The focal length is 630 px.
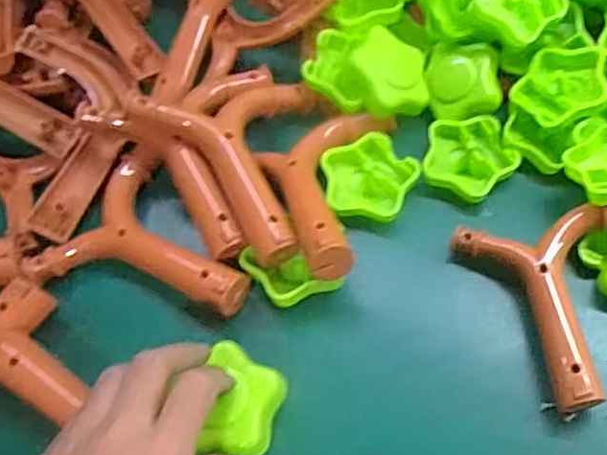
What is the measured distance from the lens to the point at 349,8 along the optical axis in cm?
49.9

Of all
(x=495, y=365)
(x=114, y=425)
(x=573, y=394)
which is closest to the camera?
(x=114, y=425)

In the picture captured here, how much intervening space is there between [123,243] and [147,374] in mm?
128

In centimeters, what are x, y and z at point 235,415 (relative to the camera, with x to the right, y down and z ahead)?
(-3.7, 10.5, 35.3)

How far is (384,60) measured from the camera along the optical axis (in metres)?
0.45

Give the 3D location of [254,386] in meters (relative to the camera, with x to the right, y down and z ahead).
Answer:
(-0.026, 0.091, 0.360)

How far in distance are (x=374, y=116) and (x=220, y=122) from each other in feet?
0.35

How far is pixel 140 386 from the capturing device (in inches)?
12.44

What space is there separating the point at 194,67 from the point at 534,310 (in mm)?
309

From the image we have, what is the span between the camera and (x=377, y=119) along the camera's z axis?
0.46 meters

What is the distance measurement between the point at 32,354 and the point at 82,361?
0.03m

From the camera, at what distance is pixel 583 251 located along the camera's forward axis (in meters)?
0.40

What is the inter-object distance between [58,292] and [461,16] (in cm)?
33.8

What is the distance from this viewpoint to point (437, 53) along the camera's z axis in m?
0.47

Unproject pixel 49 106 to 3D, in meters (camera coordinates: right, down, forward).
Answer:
(-0.173, -0.082, 0.485)

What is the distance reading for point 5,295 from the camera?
0.41 meters

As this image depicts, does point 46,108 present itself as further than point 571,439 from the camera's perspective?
Yes

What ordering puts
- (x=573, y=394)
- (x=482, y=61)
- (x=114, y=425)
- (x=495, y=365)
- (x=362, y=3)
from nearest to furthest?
(x=114, y=425)
(x=573, y=394)
(x=495, y=365)
(x=482, y=61)
(x=362, y=3)

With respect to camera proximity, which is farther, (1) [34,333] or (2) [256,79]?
(2) [256,79]

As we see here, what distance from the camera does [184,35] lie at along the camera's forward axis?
50.6 cm

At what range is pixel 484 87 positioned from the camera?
1.471 feet

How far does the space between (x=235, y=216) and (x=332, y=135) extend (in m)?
0.09

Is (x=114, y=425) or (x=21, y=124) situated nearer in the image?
(x=114, y=425)
